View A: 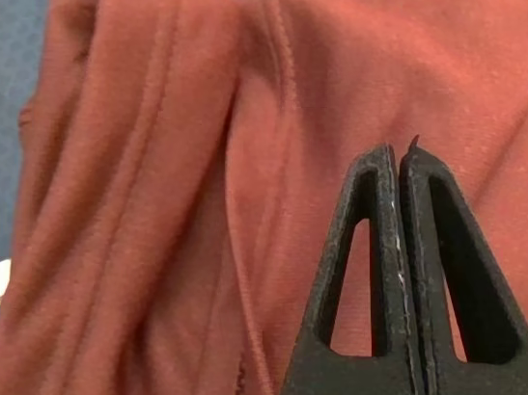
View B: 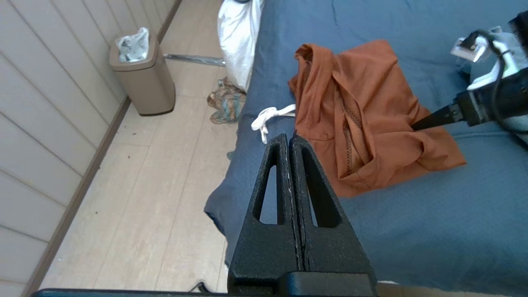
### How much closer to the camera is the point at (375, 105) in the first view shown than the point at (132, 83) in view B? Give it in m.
0.894 m

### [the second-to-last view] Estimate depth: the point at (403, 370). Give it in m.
approx. 0.078 m

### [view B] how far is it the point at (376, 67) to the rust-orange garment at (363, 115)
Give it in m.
approx. 0.129 m

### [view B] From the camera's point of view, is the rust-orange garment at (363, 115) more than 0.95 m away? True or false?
false

